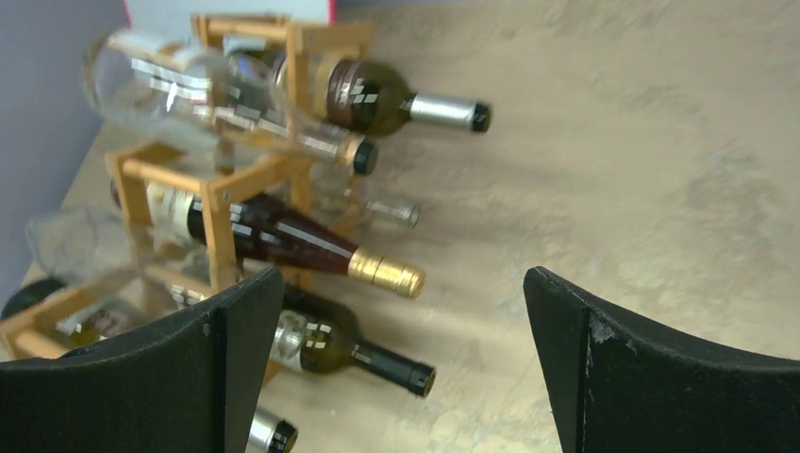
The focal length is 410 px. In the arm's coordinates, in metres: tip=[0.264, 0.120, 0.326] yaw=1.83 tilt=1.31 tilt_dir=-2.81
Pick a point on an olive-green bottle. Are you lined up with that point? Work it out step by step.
Olive-green bottle: at (365, 99)
Going straight down, the gripper lands at: (485, 360)
Offset right in the picture ≈ -0.075 m
Offset up in the picture ≈ 0.213 m
Picture right, in the arm's axes = (cos(yaw), sin(yaw)) = (cos(1.83), sin(1.83)) = (-0.256, 0.967)
Picture up, in the arm's axes = (-sin(yaw), cos(yaw)) = (-0.967, -0.256)
Move = offset right * picture right + offset up * picture up = -0.075 * (-0.256, 0.967) + 0.213 * (-0.967, -0.256) = (-0.187, -0.127) m
Target = tip + move = (0.264, 0.120) + (-0.187, -0.127) = (0.077, -0.007) m
Distance to move = sqrt((-0.187)^2 + (-0.127)^2) = 0.226 m
Lined up (within 0.02 m)? 0.226 >= 0.02, so no
